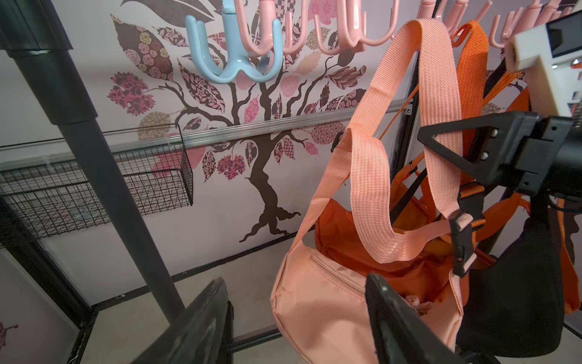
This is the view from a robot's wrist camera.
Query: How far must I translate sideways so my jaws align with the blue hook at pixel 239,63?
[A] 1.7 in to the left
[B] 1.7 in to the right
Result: [A] 1.7 in to the left
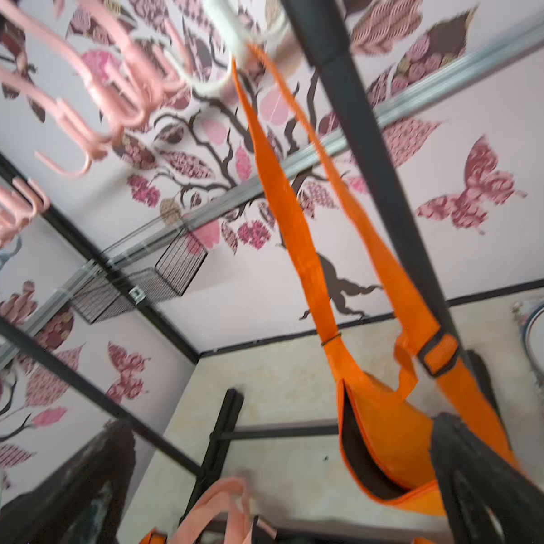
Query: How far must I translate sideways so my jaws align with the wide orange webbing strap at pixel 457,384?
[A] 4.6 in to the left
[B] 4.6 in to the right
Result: [B] 4.6 in to the right
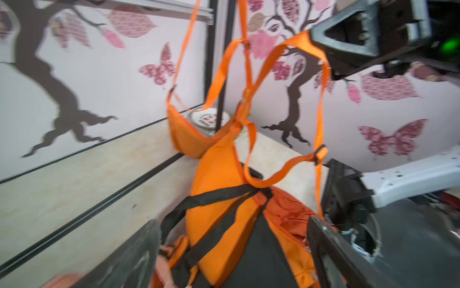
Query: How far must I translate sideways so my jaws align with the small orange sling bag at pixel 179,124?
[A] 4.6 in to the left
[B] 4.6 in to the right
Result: [A] 4.6 in to the left
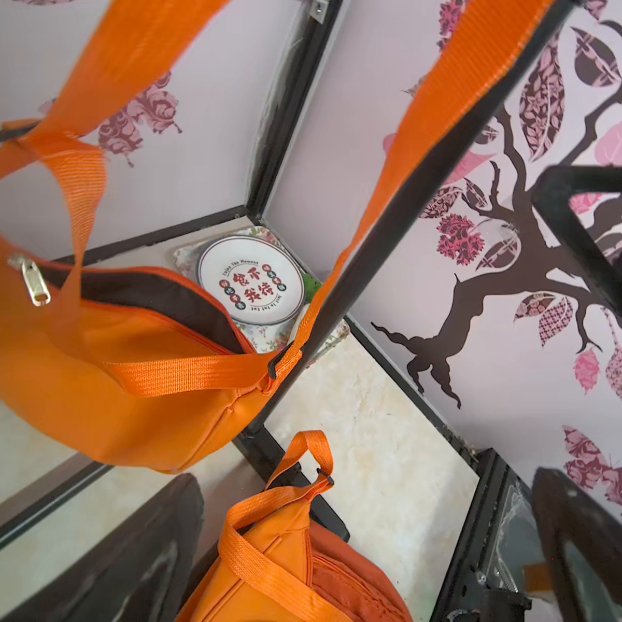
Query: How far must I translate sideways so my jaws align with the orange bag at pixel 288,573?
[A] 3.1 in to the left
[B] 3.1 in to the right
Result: [A] 3.1 in to the left
